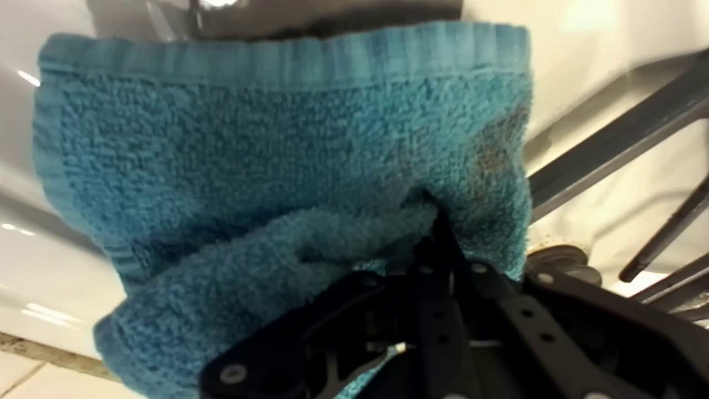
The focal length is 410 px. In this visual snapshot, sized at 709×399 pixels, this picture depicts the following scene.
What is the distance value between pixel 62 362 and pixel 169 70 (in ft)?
0.51

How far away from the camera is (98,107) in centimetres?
10.4

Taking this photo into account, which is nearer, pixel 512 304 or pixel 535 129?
pixel 512 304

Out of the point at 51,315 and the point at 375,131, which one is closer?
the point at 375,131

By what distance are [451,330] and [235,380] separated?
47 mm

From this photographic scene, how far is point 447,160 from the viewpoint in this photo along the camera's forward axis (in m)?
0.13

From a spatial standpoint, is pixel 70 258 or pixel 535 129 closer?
pixel 70 258

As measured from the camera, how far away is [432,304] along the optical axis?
0.10m

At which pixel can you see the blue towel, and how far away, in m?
(266, 138), 0.115 m

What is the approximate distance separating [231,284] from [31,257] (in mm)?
88

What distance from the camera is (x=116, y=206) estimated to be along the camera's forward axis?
0.12 metres

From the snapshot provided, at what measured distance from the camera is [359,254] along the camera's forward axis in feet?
0.44

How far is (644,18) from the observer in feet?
0.50

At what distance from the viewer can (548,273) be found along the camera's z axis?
0.12 m

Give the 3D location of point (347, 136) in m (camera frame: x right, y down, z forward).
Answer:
(-0.003, -0.019, 0.117)

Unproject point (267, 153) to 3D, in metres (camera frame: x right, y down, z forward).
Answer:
(-0.026, -0.014, 0.117)

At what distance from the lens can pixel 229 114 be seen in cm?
11.1
